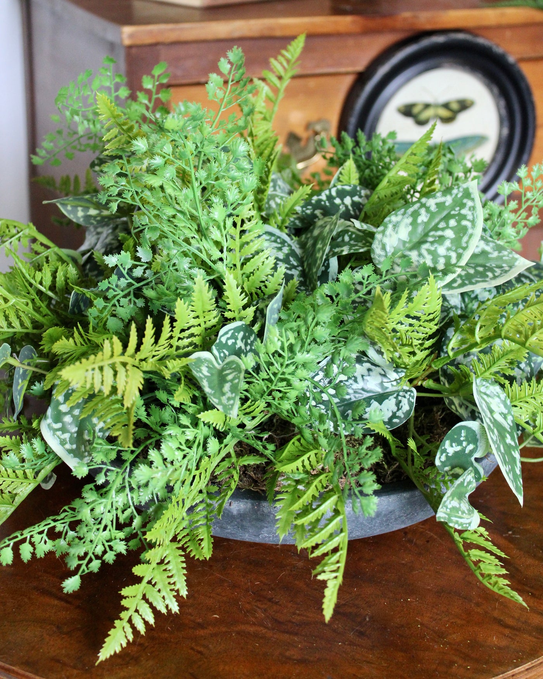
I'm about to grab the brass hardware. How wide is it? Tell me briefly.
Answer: That'd be about 0.2ft.
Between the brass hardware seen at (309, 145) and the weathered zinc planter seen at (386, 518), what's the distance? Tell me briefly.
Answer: I get 2.1ft.
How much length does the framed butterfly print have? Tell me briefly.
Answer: Around 0.8ft long.
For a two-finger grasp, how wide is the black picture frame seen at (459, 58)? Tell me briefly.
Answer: It's about 0.7ft across.
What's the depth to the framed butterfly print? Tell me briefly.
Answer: 4.1ft or so.
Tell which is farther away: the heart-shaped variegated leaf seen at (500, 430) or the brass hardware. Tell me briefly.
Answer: The brass hardware is more distant.
